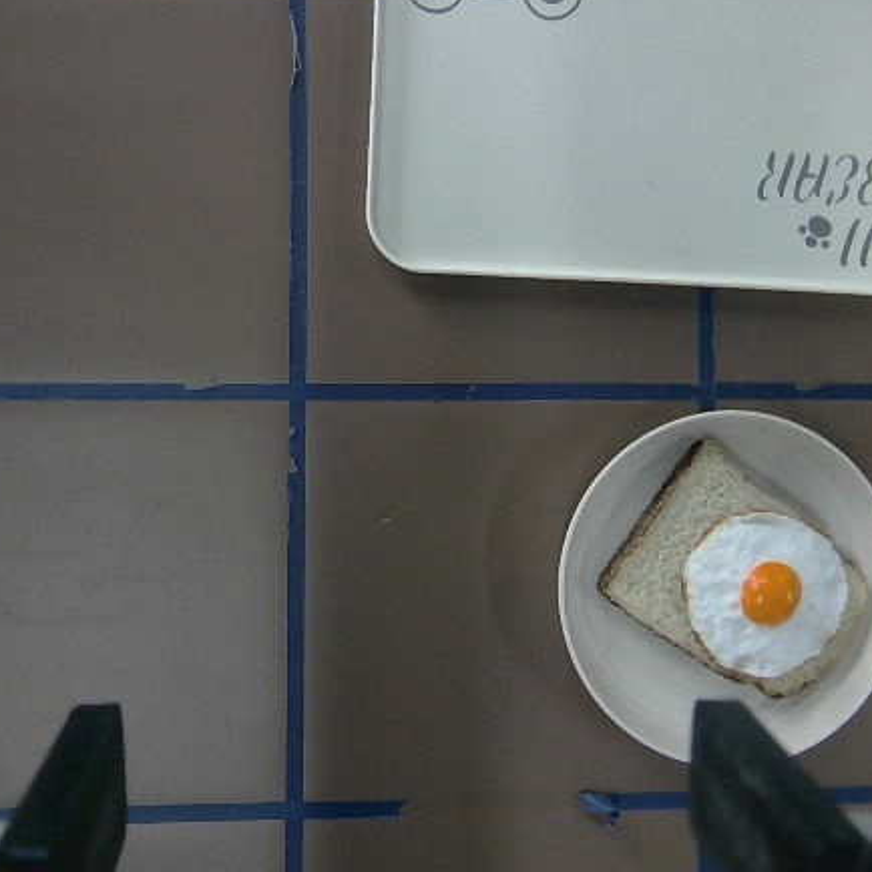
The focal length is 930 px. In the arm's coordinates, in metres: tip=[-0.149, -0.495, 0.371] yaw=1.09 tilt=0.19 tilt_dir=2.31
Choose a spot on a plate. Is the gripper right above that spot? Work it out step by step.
Plate: pixel (639, 680)
Spot straight below the gripper: (313, 537)
Offset right in the image ≈ 0.185 m
Offset up in the image ≈ -0.084 m
Image right, in the arm's axes = (cos(yaw), sin(yaw)) = (cos(1.09), sin(1.09)) = (0.462, 0.887)
Image up, in the arm's axes = (-sin(yaw), cos(yaw)) = (-0.887, 0.462)
Move = offset right × image right + offset up × image up = 0.185 × (0.462, 0.887) + (-0.084) × (-0.887, 0.462) = (0.160, 0.125) m
New position = tip + move = (-0.149, -0.495) + (0.160, 0.125) = (0.011, -0.370) m
Distance to move = √(0.160² + 0.125²) = 0.203 m
Lined up (within 0.02 m)? 0.203 ≥ 0.02, so no
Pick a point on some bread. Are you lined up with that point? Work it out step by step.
Bread: pixel (708, 489)
Spot straight below the gripper: (313, 537)
Offset right in the image ≈ 0.222 m
Offset up in the image ≈ 0.024 m
Image right, in the arm's axes = (cos(yaw), sin(yaw)) = (cos(1.09), sin(1.09)) = (0.462, 0.887)
Image up, in the arm's axes = (-sin(yaw), cos(yaw)) = (-0.887, 0.462)
Move = offset right × image right + offset up × image up = 0.222 × (0.462, 0.887) + 0.024 × (-0.887, 0.462) = (0.081, 0.208) m
New position = tip + move = (-0.149, -0.495) + (0.081, 0.208) = (-0.068, -0.287) m
Distance to move = √(0.081² + 0.208²) = 0.223 m
Lined up (within 0.02 m)? 0.223 ≥ 0.02, so no
